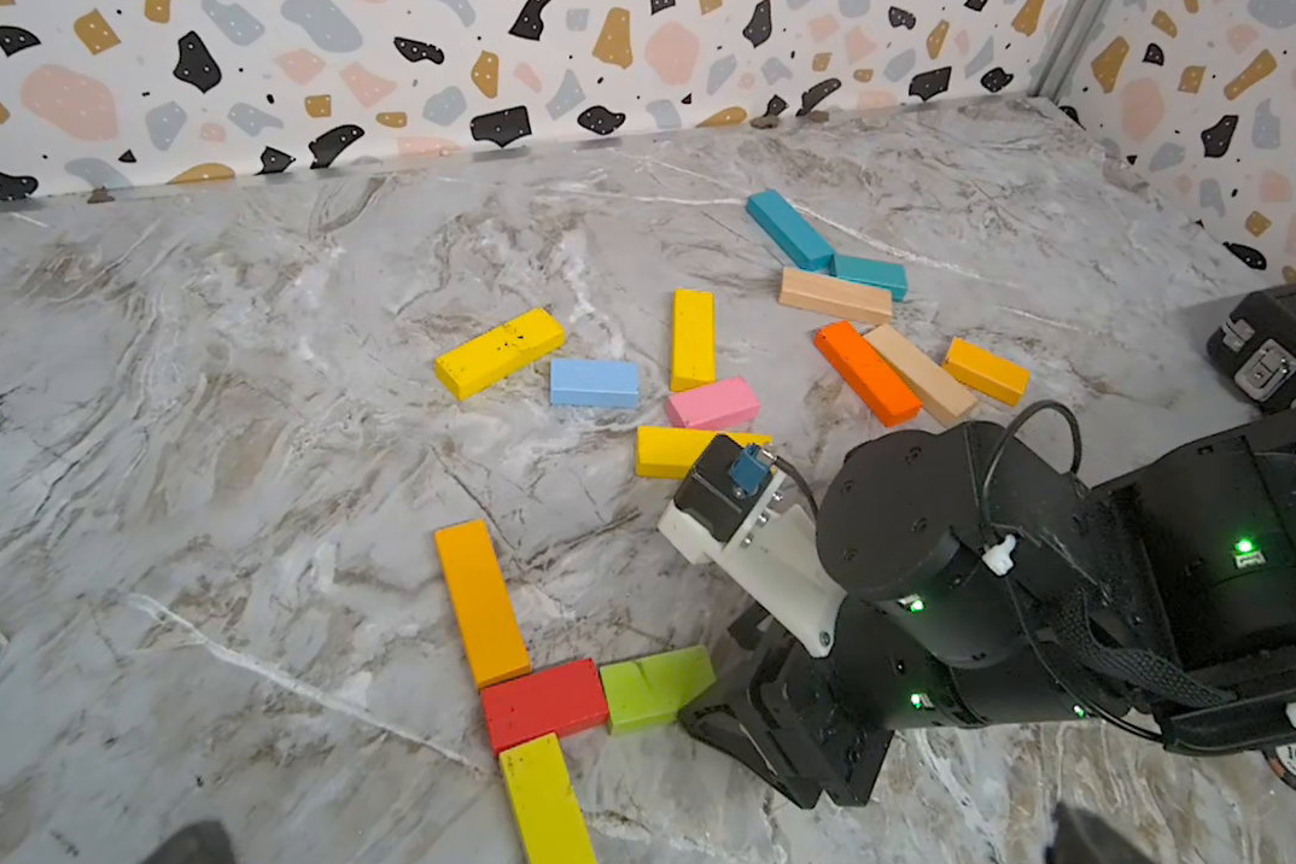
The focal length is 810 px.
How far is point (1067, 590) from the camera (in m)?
0.248
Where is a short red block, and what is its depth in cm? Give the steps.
Location: (552, 702)
Edge pixels: (487, 718), (604, 689)
Size in pixels = √((604 - 487)² + (718 - 689)²) = 121 px
True size ≈ 6.0 cm
Distance from the camera = focal length × true size / size in pixels = 810 × 6.0 / 121 = 40.2 cm
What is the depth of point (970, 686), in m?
0.286
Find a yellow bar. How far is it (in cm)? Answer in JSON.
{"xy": [696, 304], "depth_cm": 60.9}
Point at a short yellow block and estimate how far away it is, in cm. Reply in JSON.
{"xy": [979, 365], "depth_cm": 60.9}
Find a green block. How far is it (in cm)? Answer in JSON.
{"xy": [648, 687], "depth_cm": 42.3}
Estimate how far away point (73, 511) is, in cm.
45.9
